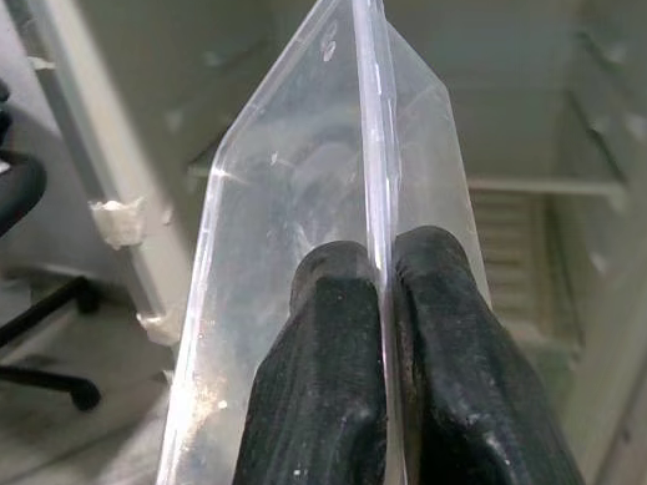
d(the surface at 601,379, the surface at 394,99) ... 41.2 centimetres.
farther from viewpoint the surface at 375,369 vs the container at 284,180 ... The container at 284,180.
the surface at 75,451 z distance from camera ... 98.9 centimetres.
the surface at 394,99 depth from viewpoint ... 10.5 centimetres.
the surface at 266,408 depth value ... 6.0 centimetres.
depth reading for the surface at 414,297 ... 7.1 centimetres.
